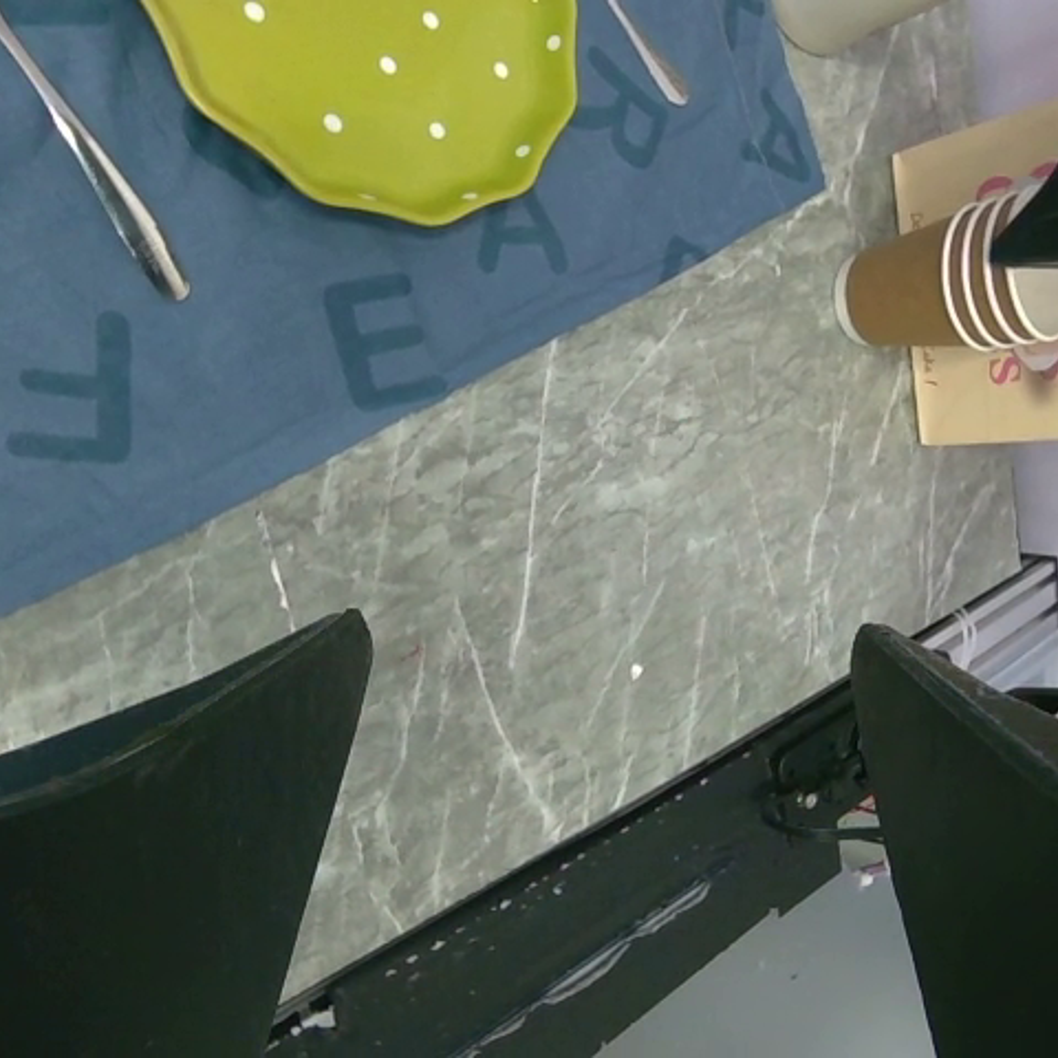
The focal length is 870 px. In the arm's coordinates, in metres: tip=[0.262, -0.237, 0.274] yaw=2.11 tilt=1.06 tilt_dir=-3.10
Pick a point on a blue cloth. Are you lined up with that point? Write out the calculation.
Blue cloth: at (111, 413)
Going straight down, the gripper lands at: (215, 568)
Error right in the picture ≈ -0.039 m
Error up in the picture ≈ 0.058 m
Picture right, in the arm's axes = (cos(yaw), sin(yaw)) = (cos(2.11), sin(2.11)) = (-0.513, 0.858)
Picture up, in the arm's axes = (-sin(yaw), cos(yaw)) = (-0.858, -0.513)
Move = error right * picture right + error up * picture up = -0.039 * (-0.513, 0.858) + 0.058 * (-0.858, -0.513) = (-0.030, -0.063) m
New position = tip + move = (0.262, -0.237) + (-0.030, -0.063) = (0.232, -0.300) m
Distance to move = sqrt((-0.030)^2 + (-0.063)^2) = 0.070 m
Lined up (within 0.02 m)? 0.070 >= 0.02, so no
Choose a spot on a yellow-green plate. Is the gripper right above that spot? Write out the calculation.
Yellow-green plate: at (419, 111)
Going straight down, the gripper lands at: (215, 568)
Error right in the picture ≈ 0.078 m
Error up in the picture ≈ 0.202 m
Picture right, in the arm's axes = (cos(yaw), sin(yaw)) = (cos(2.11), sin(2.11)) = (-0.513, 0.858)
Picture up, in the arm's axes = (-sin(yaw), cos(yaw)) = (-0.858, -0.513)
Move = error right * picture right + error up * picture up = 0.078 * (-0.513, 0.858) + 0.202 * (-0.858, -0.513) = (-0.213, -0.037) m
New position = tip + move = (0.262, -0.237) + (-0.213, -0.037) = (0.049, -0.274) m
Distance to move = sqrt((-0.213)^2 + (-0.037)^2) = 0.216 m
Lined up (within 0.02 m)? 0.216 >= 0.02, so no
